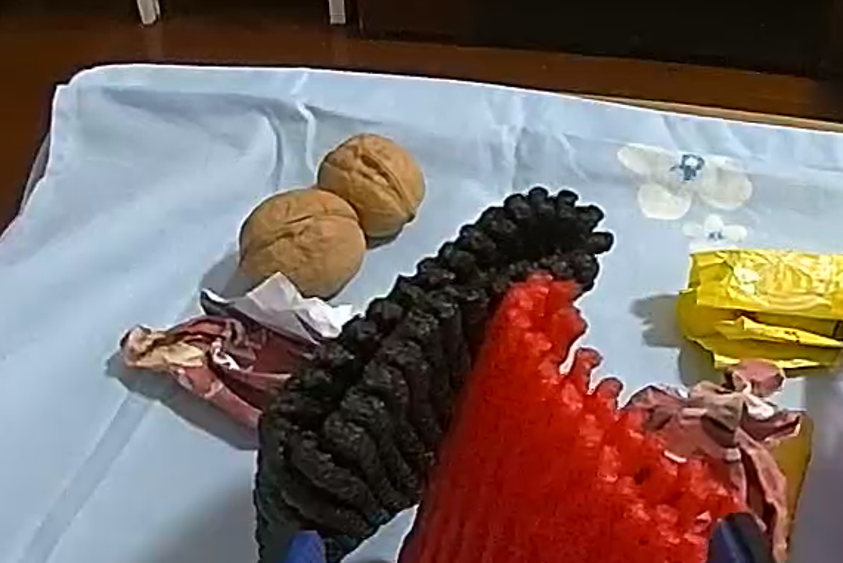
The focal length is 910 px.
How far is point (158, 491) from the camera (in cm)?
23.0
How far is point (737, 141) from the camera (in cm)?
34.0
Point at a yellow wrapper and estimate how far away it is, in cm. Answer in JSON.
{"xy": [786, 308], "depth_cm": 26.2}
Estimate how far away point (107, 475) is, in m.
0.232
